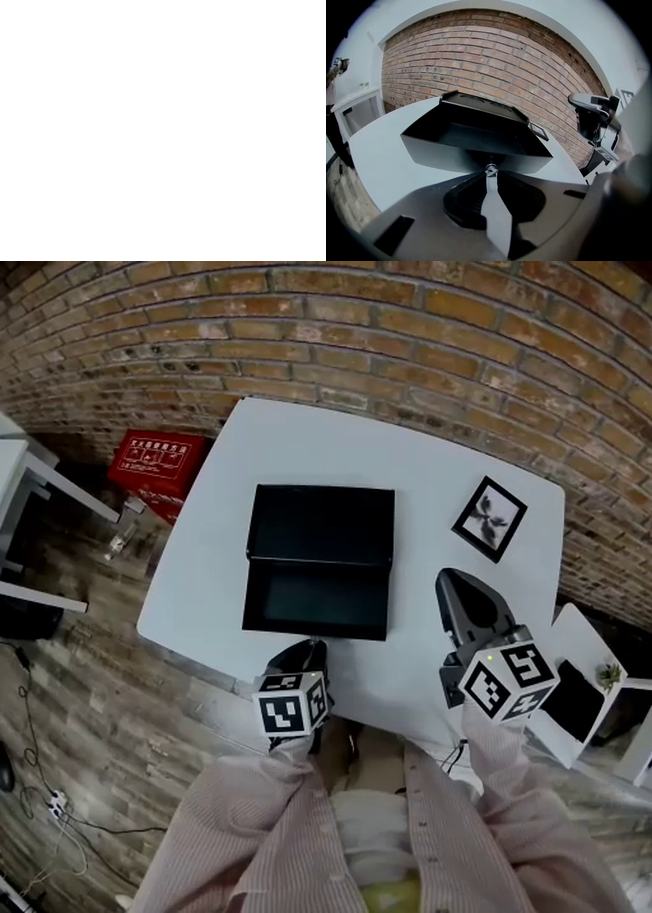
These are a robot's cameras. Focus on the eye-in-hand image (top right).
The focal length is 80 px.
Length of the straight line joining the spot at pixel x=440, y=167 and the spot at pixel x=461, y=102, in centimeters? Looks like 15.2 centimeters.
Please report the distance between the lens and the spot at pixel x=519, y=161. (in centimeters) 12.6 centimeters.
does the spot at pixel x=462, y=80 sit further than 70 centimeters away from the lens No
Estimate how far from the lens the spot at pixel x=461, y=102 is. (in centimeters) Around 17.9 centimeters.
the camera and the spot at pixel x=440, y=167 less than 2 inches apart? No
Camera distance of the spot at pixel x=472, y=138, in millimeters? About 181 millimeters.
